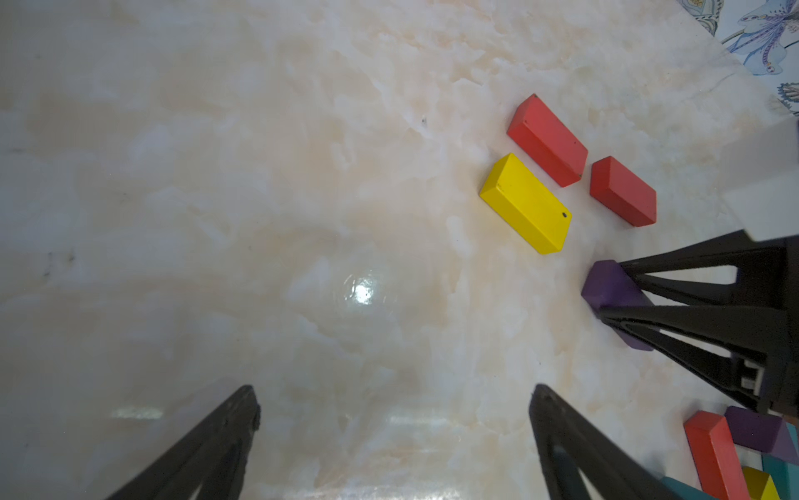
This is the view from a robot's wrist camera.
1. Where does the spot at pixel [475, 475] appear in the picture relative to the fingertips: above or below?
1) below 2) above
1) below
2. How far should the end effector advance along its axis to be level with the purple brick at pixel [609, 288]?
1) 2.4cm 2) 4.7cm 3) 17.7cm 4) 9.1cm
4) 9.1cm
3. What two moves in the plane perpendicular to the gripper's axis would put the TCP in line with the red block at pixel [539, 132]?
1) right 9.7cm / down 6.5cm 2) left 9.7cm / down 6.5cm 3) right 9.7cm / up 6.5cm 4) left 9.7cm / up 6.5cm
3) right 9.7cm / up 6.5cm
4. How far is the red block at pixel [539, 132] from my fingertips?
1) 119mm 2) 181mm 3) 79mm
2) 181mm
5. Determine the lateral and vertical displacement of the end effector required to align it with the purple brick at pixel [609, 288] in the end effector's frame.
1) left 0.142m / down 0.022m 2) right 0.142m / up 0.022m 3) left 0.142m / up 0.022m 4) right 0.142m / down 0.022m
4) right 0.142m / down 0.022m
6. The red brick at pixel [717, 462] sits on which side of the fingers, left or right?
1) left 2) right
2) right
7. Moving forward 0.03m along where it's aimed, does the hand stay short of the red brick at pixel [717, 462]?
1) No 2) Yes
2) Yes
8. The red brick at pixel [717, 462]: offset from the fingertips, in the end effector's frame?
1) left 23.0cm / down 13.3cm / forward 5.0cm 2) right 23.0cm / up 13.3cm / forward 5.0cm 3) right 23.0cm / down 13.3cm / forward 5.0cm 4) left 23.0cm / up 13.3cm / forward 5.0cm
3) right 23.0cm / down 13.3cm / forward 5.0cm
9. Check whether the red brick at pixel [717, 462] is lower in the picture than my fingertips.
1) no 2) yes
2) yes
